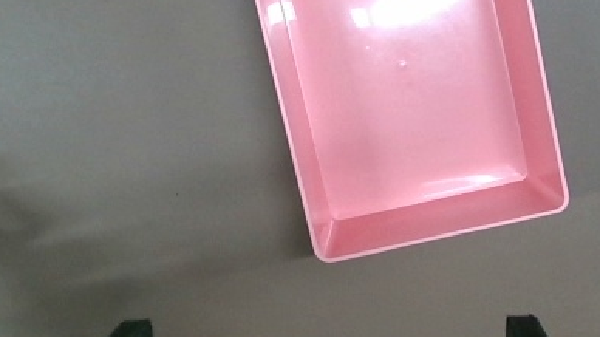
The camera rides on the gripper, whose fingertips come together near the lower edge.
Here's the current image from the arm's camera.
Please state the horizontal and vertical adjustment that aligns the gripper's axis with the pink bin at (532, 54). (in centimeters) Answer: right by 16.2 cm; up by 6.4 cm
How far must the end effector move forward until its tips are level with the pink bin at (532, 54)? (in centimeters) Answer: about 39.0 cm
